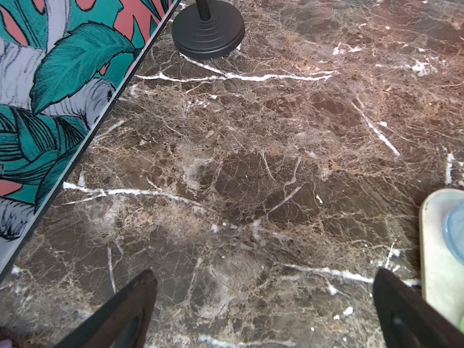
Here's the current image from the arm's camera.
(1) to reach the black stand near (x=208, y=25) do the jaws go right? Return JSON.
Solution: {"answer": false}
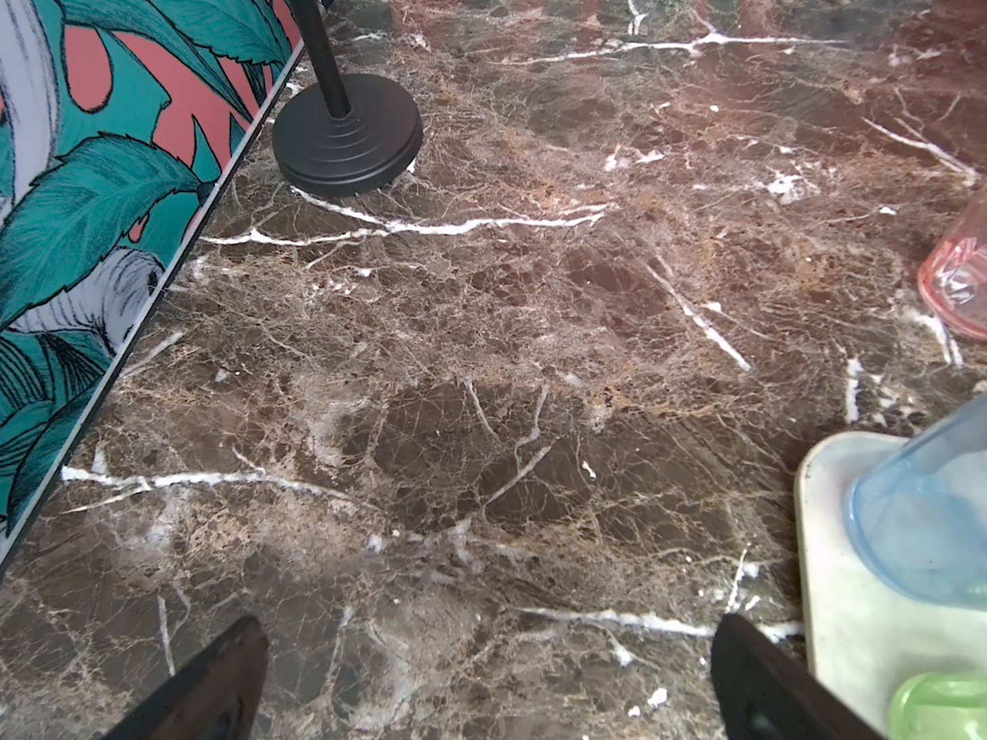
(2) to reach the black stand near (x=346, y=130) do the jaws go right? Return JSON.
Solution: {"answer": false}
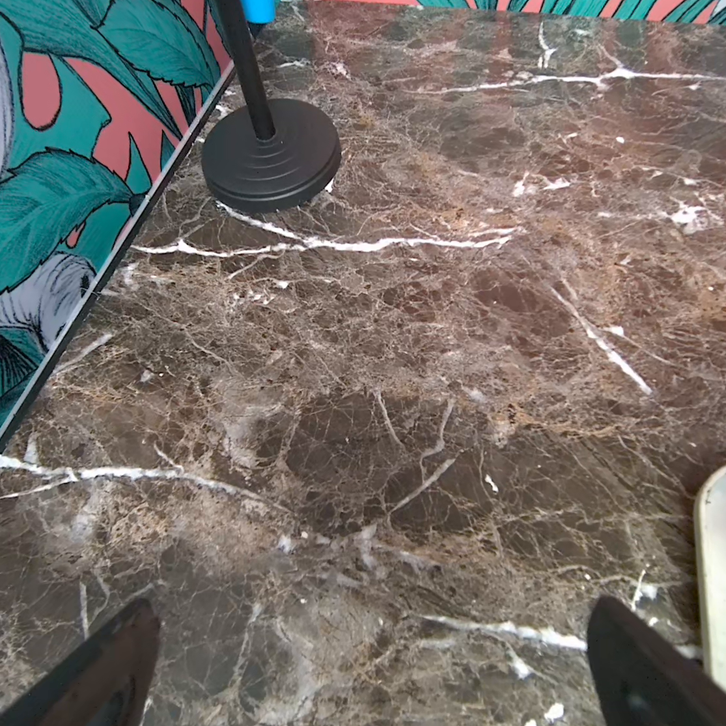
(3) to reach the black stand near (x=270, y=159) do the jaws go right? Return JSON.
Solution: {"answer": false}
